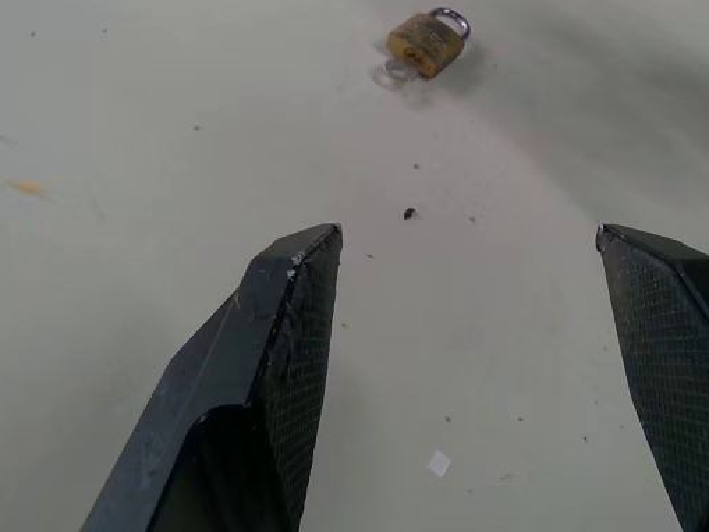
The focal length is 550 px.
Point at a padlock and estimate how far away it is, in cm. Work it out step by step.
Position in the image: (424, 43)
Opposite edges: (410, 18), (451, 60)
Apparent span = sqrt((451 - 410)^2 + (60 - 18)^2) = 59 px
Actual span: about 2.3 cm
Distance = focal length * actual span / apparent span = 550 * 2.3 / 59 = 21.4 cm
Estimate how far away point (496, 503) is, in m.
0.132
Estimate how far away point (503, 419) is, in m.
0.146
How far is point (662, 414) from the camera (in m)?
0.077
